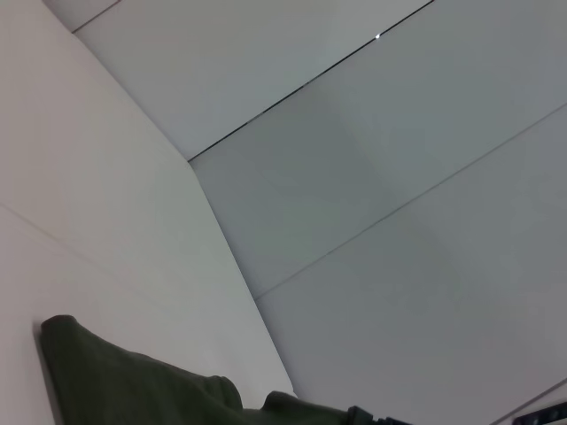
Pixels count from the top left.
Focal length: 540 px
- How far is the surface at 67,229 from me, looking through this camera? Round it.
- about 46 cm
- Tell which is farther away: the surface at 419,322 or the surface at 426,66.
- the surface at 426,66
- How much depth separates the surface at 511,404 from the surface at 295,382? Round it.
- about 13 cm
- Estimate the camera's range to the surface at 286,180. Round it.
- about 114 cm
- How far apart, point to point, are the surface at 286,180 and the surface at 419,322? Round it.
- about 41 cm
